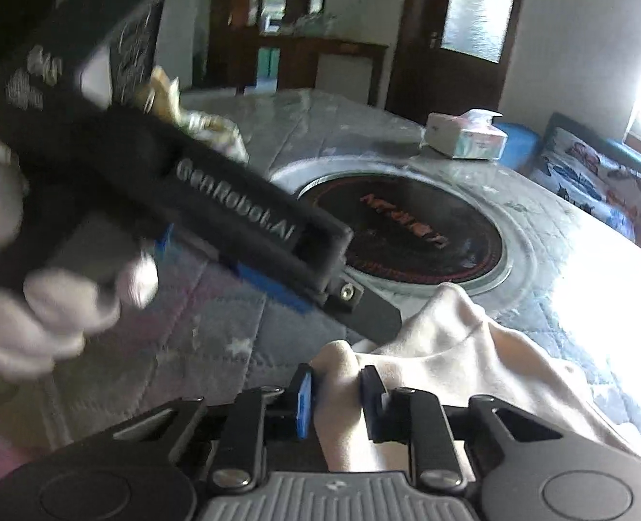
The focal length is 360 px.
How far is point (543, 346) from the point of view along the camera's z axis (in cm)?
23.5

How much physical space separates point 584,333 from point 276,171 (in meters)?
0.376

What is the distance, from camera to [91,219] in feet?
0.368

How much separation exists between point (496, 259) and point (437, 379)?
0.194 metres

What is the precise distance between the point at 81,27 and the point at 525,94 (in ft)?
7.044

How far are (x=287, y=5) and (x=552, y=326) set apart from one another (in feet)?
11.787

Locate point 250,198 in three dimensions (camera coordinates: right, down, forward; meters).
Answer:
(-0.021, -0.019, 0.107)

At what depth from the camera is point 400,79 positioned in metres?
2.277

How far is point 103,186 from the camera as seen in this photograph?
106 mm

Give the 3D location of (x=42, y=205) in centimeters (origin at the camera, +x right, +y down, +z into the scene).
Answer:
(-10.4, -2.3, 10.4)

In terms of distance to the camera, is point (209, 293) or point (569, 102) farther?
point (569, 102)

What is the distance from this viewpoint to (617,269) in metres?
0.348

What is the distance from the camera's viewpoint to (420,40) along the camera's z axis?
84.68 inches

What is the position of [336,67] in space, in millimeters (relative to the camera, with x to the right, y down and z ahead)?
(112, -1488, 2487)

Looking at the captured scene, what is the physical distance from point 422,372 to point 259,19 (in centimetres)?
429.6

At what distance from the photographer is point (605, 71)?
4.008 feet

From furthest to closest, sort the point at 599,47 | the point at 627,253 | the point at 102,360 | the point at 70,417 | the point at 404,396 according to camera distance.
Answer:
1. the point at 599,47
2. the point at 627,253
3. the point at 102,360
4. the point at 70,417
5. the point at 404,396

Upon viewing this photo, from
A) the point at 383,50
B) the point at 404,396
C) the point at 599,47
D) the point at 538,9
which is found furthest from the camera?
the point at 383,50

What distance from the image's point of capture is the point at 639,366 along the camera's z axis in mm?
217

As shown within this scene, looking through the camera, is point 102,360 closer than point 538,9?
Yes

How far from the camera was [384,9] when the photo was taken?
2.071 meters

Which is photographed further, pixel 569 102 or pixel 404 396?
pixel 569 102

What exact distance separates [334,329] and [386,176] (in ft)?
0.915
